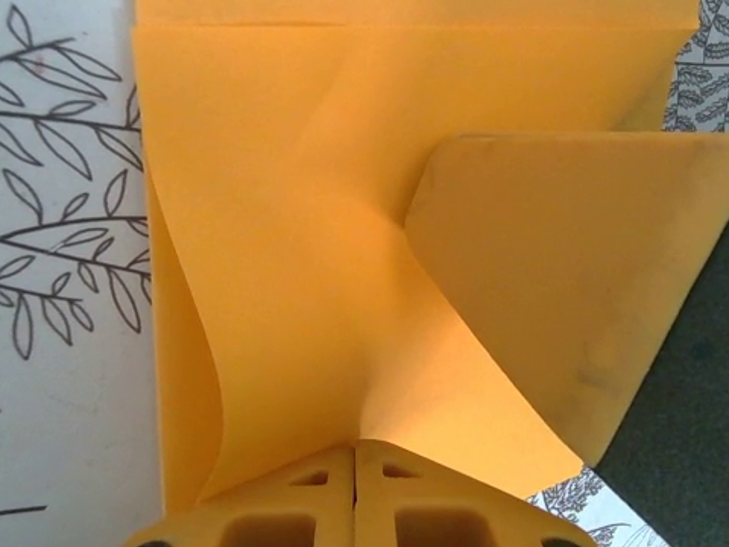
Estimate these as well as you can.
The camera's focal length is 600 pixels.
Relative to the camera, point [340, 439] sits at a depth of 4 in.
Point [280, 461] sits 3 in from the camera.
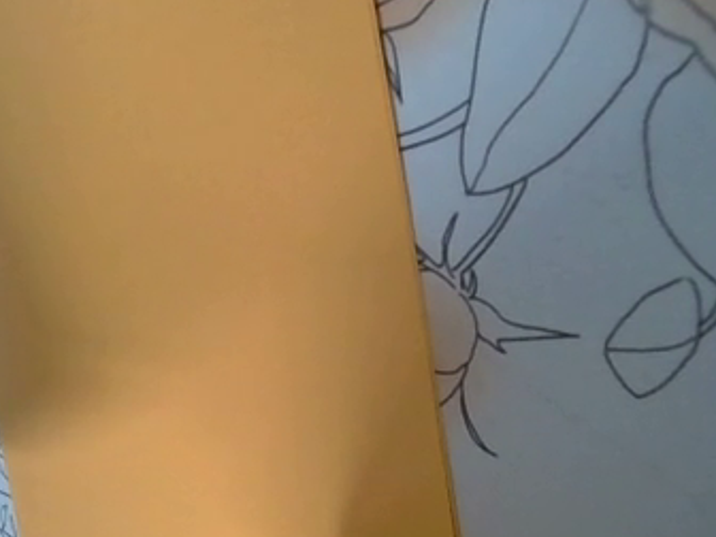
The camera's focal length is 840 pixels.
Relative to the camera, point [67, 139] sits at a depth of 4 in.
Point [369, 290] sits 3 in from the camera.
